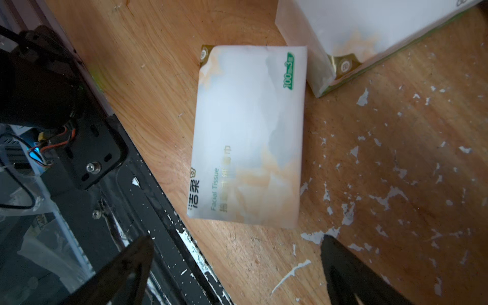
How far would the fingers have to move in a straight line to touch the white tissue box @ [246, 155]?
That's about 5.7 centimetres.
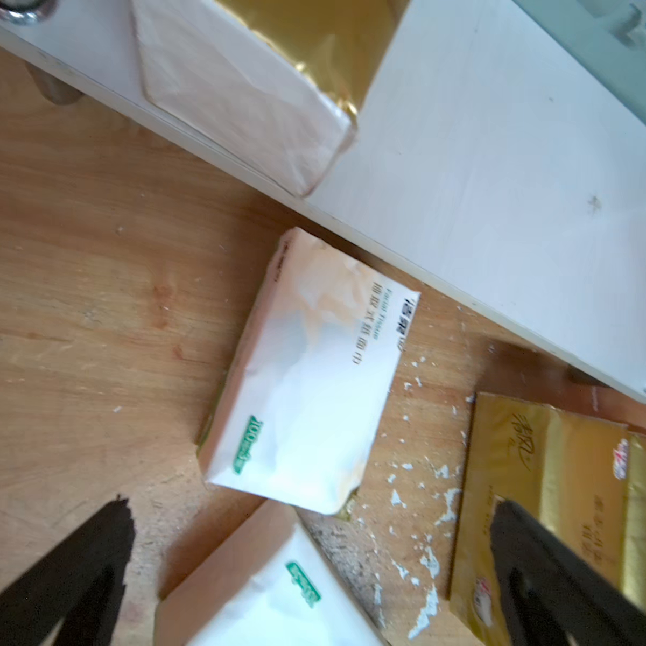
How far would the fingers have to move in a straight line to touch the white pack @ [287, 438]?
That's about 9.5 centimetres.
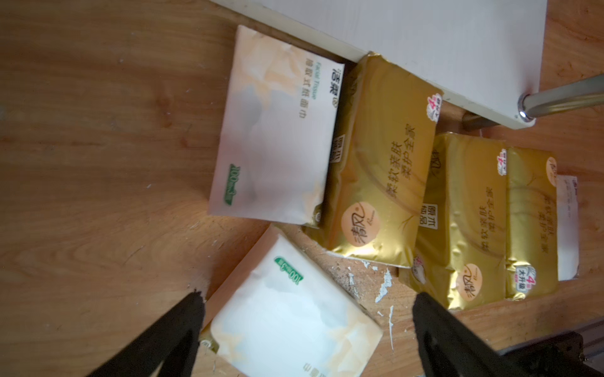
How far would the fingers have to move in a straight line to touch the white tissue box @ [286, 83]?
That's about 14.0 centimetres.
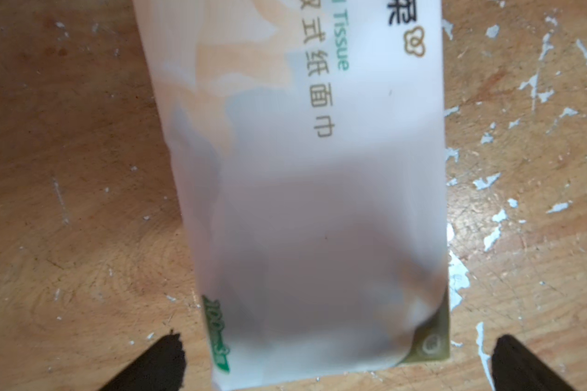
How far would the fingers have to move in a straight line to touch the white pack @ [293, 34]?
That's about 8.7 centimetres.
